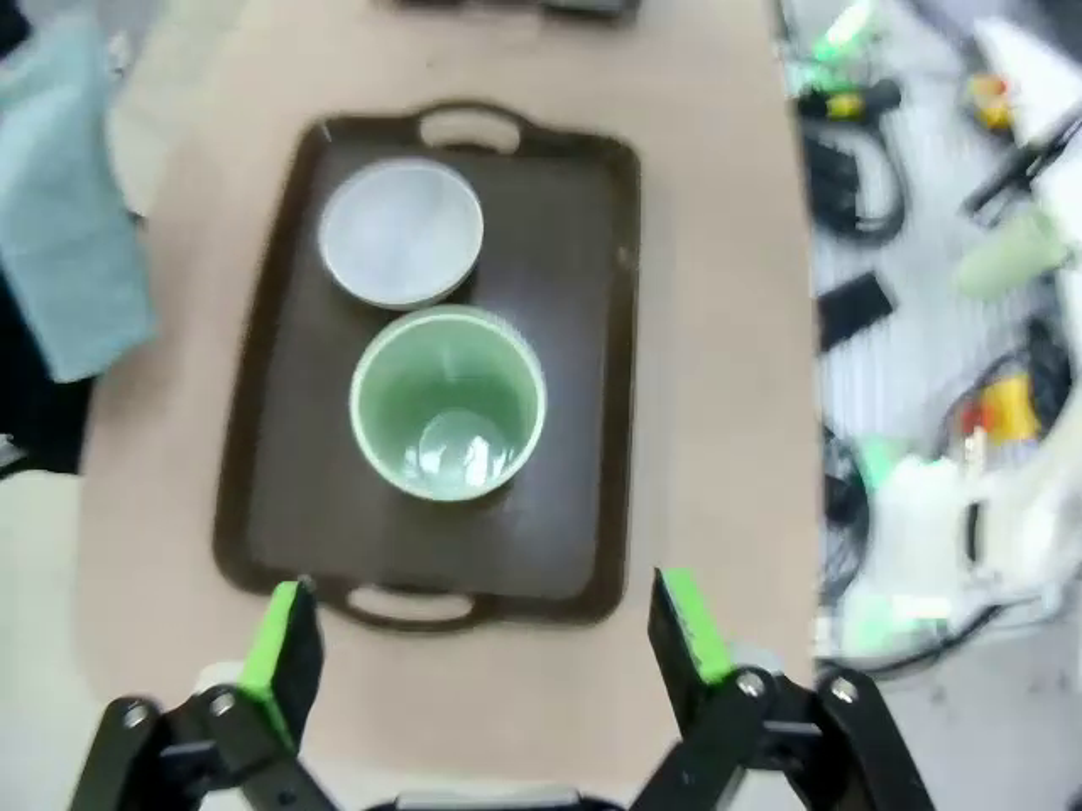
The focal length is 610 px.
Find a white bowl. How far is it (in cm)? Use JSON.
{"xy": [403, 223], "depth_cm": 45.0}
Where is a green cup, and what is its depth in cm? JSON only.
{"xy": [437, 446], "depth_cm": 42.4}
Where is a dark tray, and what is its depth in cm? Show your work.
Pixel: (535, 549)
Opposite edges: (242, 356), (632, 373)
Span in pixels = sqrt((632 - 242)**2 + (373 - 356)**2) = 390 px
Real span ~ 28.4 cm
Distance from the camera = focal length * real span / span in pixels = 610 * 28.4 / 390 = 44.4 cm
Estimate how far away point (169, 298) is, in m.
0.45
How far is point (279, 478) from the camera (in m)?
0.42
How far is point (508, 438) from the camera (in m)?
0.42
